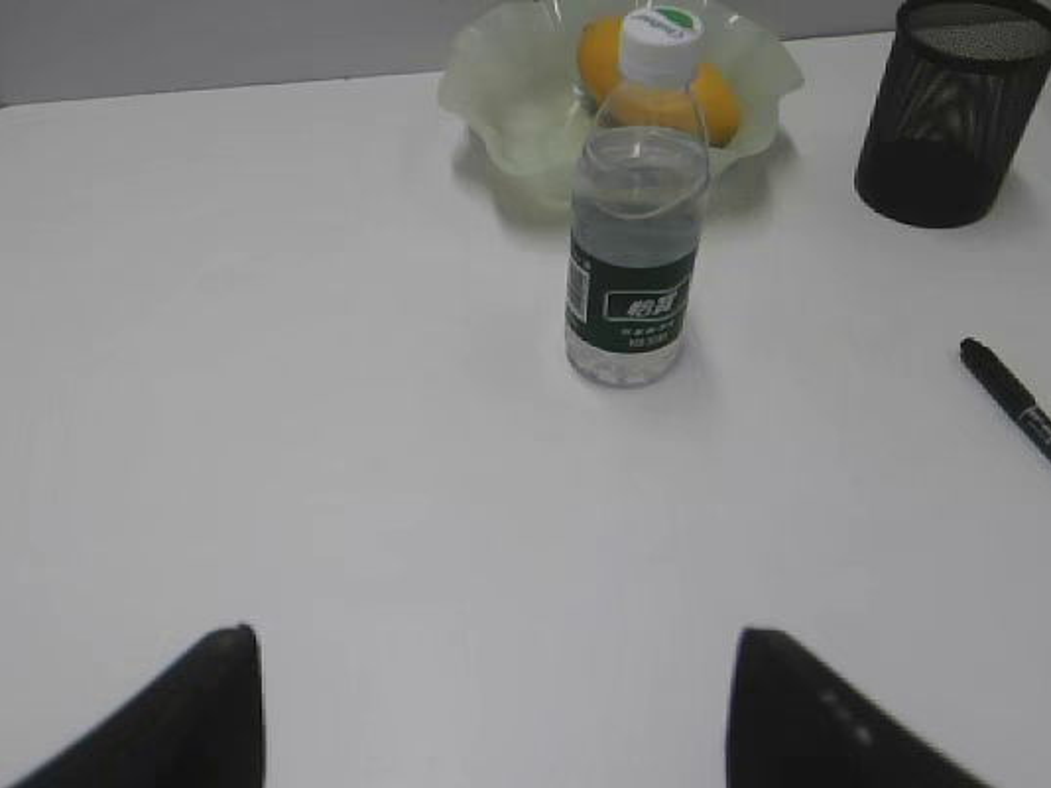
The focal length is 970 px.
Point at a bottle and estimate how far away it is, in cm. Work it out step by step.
Position in the image: (642, 172)
Endpoints: (575, 186), (706, 205)
Size in the image = √((706 − 575)² + (205 − 186)²) = 132 px
Actual size ≈ 5.6 cm
Distance from the camera = focal length × actual size ÷ size in the image = 970 × 5.6 ÷ 132 = 41.2 cm
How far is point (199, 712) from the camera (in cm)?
9.7
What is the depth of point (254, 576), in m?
0.415
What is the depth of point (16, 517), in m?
0.441
